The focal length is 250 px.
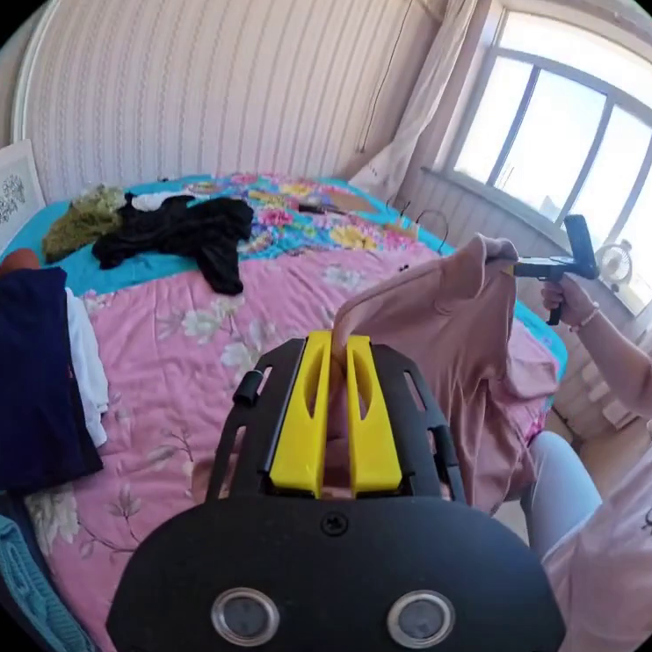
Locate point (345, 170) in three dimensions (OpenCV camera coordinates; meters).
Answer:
(0.163, -1.440, 2.029)

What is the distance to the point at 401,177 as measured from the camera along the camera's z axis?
2.02m

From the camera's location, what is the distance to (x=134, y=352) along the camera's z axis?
460mm

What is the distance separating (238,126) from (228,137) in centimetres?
11.1

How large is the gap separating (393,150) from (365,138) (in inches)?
10.85

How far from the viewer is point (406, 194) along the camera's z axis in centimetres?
214.6

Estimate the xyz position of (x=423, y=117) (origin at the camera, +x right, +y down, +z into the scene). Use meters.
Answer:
(0.781, -1.755, 1.517)

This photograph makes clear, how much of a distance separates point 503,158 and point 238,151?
2123 mm

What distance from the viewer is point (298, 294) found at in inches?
28.33

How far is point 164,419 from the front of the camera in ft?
1.25

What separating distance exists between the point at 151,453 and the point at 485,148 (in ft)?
8.93

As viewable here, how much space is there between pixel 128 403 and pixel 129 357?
117mm

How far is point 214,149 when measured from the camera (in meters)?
1.40

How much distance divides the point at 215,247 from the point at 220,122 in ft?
4.25

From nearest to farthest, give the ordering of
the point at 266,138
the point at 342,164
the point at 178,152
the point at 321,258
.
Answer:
the point at 321,258 → the point at 178,152 → the point at 266,138 → the point at 342,164

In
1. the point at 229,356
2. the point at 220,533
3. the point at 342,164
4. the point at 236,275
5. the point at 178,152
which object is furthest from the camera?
the point at 342,164

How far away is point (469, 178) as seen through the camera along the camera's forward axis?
1716 mm

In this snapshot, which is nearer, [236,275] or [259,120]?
[236,275]

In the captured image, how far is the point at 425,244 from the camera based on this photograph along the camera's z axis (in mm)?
1283

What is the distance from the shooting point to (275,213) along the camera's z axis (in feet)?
3.74

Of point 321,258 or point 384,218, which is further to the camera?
point 384,218

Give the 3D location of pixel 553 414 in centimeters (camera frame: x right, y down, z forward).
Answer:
(189.7, 74.4, 143.3)

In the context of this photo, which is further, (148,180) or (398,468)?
(148,180)
